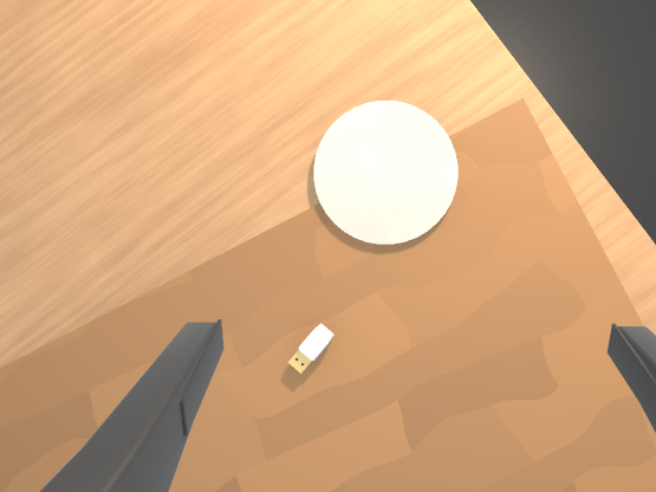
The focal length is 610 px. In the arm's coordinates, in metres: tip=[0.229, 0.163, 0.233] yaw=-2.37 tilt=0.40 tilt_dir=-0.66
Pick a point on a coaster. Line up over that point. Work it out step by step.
Coaster: pixel (385, 172)
Going straight down, the gripper lands at: (409, 273)
Error right in the image ≈ -0.017 m
Error up in the image ≈ 0.070 m
Image right, in the arm's axes = (cos(yaw), sin(yaw)) = (cos(-2.37), sin(-2.37)) = (-0.717, -0.697)
Image up, in the arm's axes = (-sin(yaw), cos(yaw)) = (0.697, -0.717)
Move = error right × image right + error up × image up = -0.017 × (-0.717, -0.697) + 0.070 × (0.697, -0.717) = (0.061, -0.038) m
Target = tip + move = (0.229, 0.163) + (0.061, -0.038) = (0.290, 0.125) m
Distance to move = √(0.061² + (-0.038)²) = 0.072 m
Lined up before the move (within 0.02 m)? 0.072 ≥ 0.02, so no
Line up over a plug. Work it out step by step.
Plug: pixel (311, 348)
Going straight down, the gripper lands at: (409, 273)
Error right in the image ≈ -0.066 m
Error up in the image ≈ -0.050 m
Image right, in the arm's axes = (cos(yaw), sin(yaw)) = (cos(-2.37), sin(-2.37)) = (-0.717, -0.697)
Image up, in the arm's axes = (-sin(yaw), cos(yaw)) = (0.697, -0.717)
Move = error right × image right + error up × image up = -0.066 × (-0.717, -0.697) + (-0.050) × (0.697, -0.717) = (0.012, 0.082) m
Target = tip + move = (0.229, 0.163) + (0.012, 0.082) = (0.241, 0.245) m
Distance to move = √(0.012² + 0.082²) = 0.083 m
Lined up before the move (within 0.02 m)? 0.083 ≥ 0.02, so no
